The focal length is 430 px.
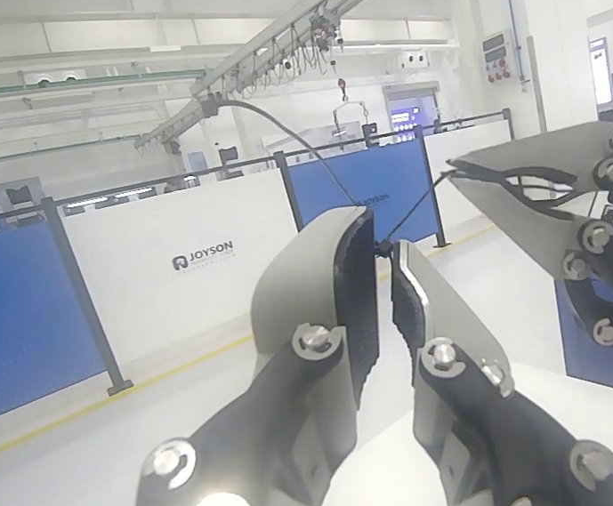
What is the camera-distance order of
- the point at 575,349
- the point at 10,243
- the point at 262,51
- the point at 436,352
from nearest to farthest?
the point at 436,352 → the point at 575,349 → the point at 10,243 → the point at 262,51

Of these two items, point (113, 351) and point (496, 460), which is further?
point (113, 351)

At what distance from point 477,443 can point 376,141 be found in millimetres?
3902

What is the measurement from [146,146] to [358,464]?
5.910 meters

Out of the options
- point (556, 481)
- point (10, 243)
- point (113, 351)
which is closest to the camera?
point (556, 481)

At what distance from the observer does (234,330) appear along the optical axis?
3207mm

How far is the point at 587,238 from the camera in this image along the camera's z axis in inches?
5.97

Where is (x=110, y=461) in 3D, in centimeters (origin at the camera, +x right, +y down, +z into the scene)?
(-89.9, 96.2, 210.8)

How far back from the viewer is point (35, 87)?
5.207 metres

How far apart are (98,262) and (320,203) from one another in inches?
60.51

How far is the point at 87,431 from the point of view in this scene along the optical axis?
97.52 inches

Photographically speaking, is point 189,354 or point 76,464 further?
point 189,354

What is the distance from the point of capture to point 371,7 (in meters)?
4.987

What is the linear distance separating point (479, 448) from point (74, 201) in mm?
2902

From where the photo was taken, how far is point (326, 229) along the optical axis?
11.7 cm

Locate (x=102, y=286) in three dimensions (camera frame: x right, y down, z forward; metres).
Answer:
(-1.210, 0.203, 2.775)

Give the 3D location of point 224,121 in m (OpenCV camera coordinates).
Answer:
(-1.025, -1.673, 5.636)

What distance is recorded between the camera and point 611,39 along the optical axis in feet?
17.529

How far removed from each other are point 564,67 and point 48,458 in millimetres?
5044

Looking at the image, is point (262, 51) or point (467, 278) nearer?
point (467, 278)

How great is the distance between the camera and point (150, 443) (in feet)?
7.022

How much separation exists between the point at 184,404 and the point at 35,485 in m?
0.712

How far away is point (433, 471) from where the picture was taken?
45.1 cm
